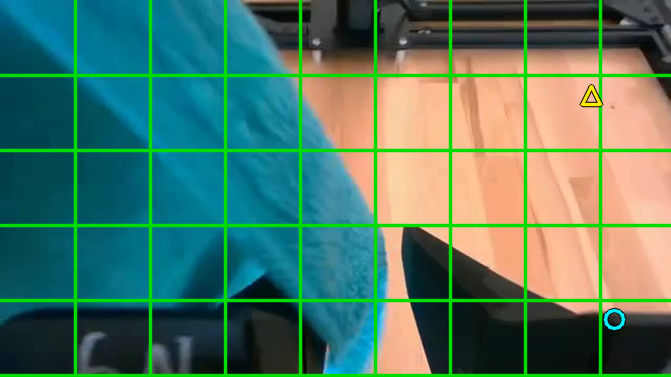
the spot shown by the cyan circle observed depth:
1.4 inches
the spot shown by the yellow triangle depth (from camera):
15.9 inches
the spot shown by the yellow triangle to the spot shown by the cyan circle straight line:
18.7 inches
